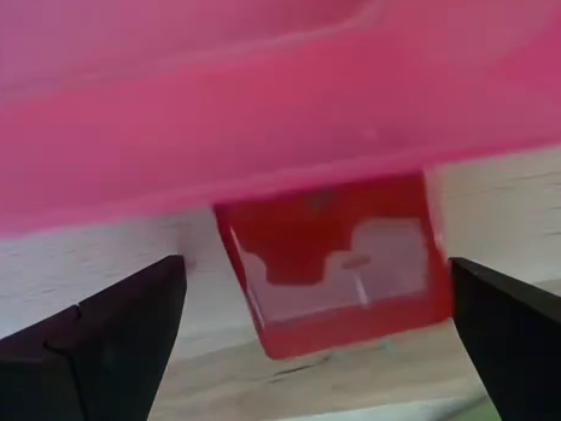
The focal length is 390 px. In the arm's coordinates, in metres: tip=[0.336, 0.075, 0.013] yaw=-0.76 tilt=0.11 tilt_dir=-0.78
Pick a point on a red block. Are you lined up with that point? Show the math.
Red block: pixel (333, 276)
Going straight down, the gripper lands at: (312, 277)
Offset right in the picture ~ 0.000 m
Offset up in the picture ~ 0.011 m
Picture right, in the arm's axes = (cos(yaw), sin(yaw)) = (cos(-0.76), sin(-0.76)) = (0.725, -0.689)
Picture up, in the arm's axes = (-sin(yaw), cos(yaw)) = (0.689, 0.725)
Move = offset right * picture right + offset up * picture up = 0.000 * (0.725, -0.689) + 0.011 * (0.689, 0.725) = (0.008, 0.008) m
Goal = tip + move = (0.336, 0.075) + (0.008, 0.008) = (0.344, 0.083) m
Length of the move = sqrt(0.008**2 + 0.008**2) = 0.011 m
Lined up (within 0.02 m)? 0.011 < 0.02, so yes
